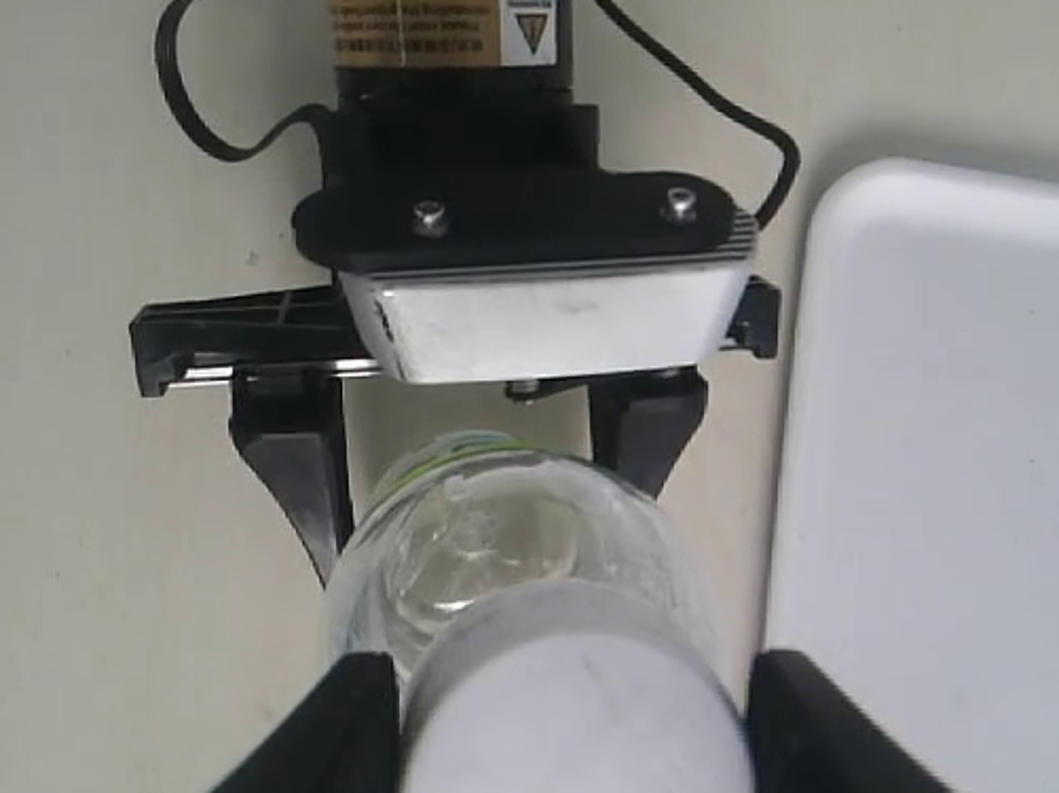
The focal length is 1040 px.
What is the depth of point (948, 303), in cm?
36.6
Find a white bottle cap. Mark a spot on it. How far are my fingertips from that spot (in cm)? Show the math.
Where the fingertips would meet: at (577, 735), depth ≈ 12.0 cm
White bottle cap: at (559, 741), depth ≈ 10.0 cm
Ahead = object depth − fingertip depth = 10.0 − 12.0 = -2.0 cm
Right of the fingertips ≈ -0.2 cm
Down from the fingertips ≈ -0.5 cm
Distance = √(ahead² + right² + down²) = √((-2.0)² + (-0.2)² + (-0.5)²) = 2.1 cm
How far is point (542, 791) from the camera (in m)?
0.097
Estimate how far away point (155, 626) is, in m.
0.335
